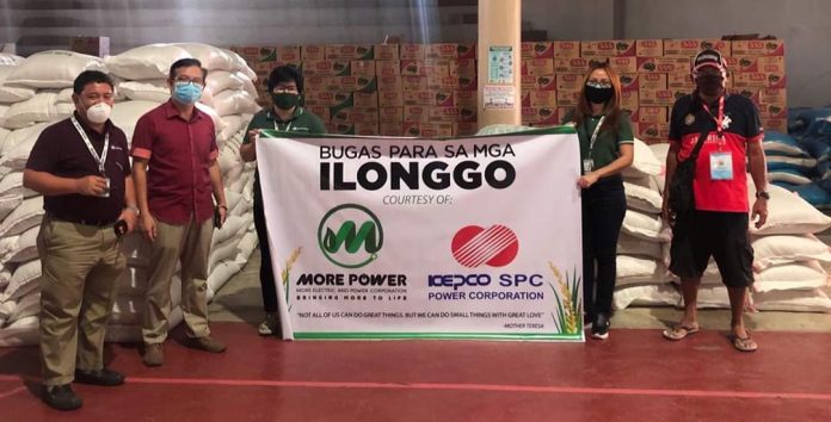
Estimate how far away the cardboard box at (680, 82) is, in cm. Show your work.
Edges: (667, 83), (693, 83)
Real size: about 28.2 cm
Apparent size = 693 - 667 = 26 px
Focal length: about 730 px
Distance = focal length * real size / apparent size = 730 * 28.2 / 26 = 791.8 cm
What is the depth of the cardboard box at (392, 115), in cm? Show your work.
Edges: (378, 114), (403, 114)
Real size: about 27.9 cm
Apparent size = 403 - 378 = 25 px
Distance = focal length * real size / apparent size = 730 * 27.9 / 25 = 814.7 cm
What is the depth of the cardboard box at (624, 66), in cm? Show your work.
Edges: (610, 65), (637, 65)
Real size: about 29.1 cm
Apparent size = 637 - 610 = 27 px
Distance = focal length * real size / apparent size = 730 * 29.1 / 27 = 786.8 cm
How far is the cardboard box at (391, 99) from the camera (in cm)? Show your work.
Edges: (378, 99), (402, 98)
Real size: about 27.3 cm
Apparent size = sqrt((402 - 378)^2 + (99 - 98)^2) = 24 px
Distance = focal length * real size / apparent size = 730 * 27.3 / 24 = 830.4 cm
